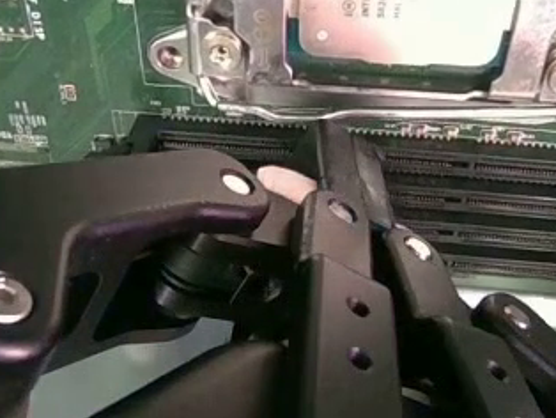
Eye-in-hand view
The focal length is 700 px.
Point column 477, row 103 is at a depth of 5.9 inches.
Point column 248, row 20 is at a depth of 5.4 inches.
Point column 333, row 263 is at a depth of 4.0 inches.
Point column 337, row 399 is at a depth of 2.9 inches.
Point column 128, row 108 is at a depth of 6.4 inches.
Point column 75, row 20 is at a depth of 5.9 inches.
